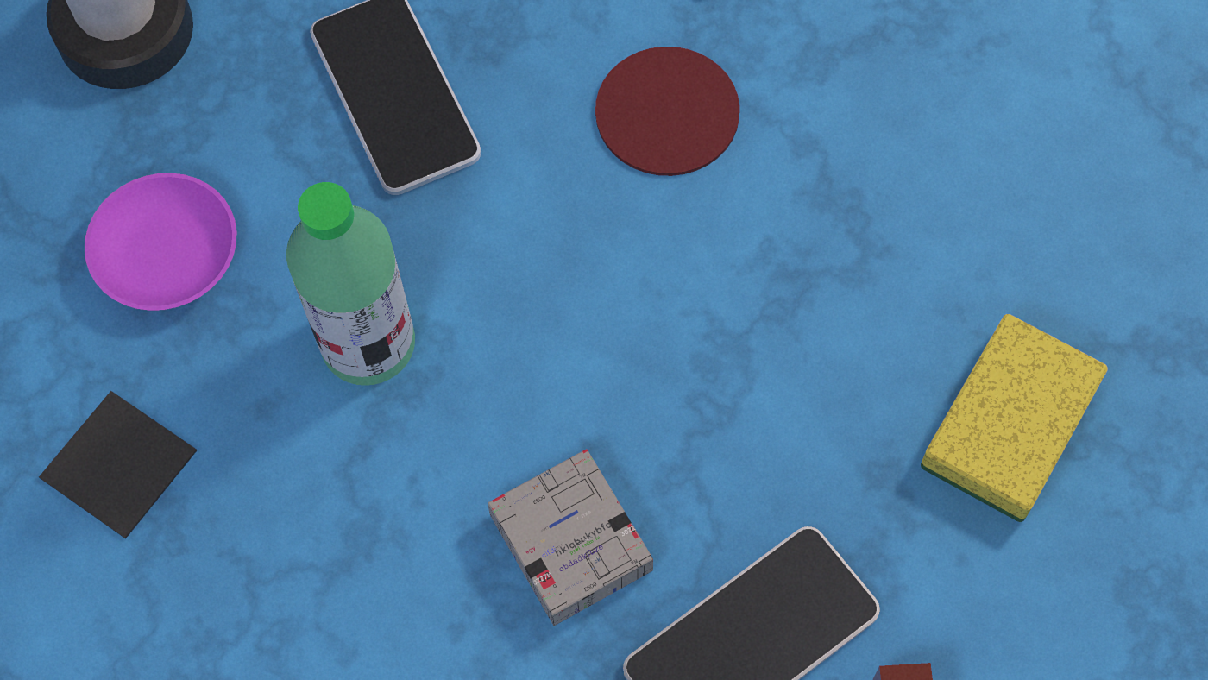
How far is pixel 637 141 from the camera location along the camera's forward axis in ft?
4.385

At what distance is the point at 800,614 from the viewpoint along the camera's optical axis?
1.204 m

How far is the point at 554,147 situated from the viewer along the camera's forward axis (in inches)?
52.76

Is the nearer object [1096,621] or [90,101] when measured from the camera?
[1096,621]

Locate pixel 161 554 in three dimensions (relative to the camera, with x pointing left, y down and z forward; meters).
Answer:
(0.276, 0.134, 1.232)

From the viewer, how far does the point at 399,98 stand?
1.347 meters

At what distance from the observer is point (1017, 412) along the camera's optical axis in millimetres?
1232

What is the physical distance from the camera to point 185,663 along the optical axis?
1206 millimetres

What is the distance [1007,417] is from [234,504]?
48.8cm

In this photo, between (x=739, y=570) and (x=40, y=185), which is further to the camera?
(x=40, y=185)

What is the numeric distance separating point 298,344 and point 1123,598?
0.547m

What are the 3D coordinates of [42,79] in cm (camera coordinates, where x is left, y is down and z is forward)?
(38.9, -18.0, 136.6)

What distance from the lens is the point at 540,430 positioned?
1.261 meters

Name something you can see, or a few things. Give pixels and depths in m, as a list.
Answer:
- phone (764, 620): 1.203 m
- bowl (160, 242): 1.312 m

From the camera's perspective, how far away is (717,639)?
3.932 ft

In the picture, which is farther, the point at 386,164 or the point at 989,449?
the point at 386,164

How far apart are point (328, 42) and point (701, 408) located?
0.369 meters

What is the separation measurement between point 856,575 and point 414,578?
0.273m
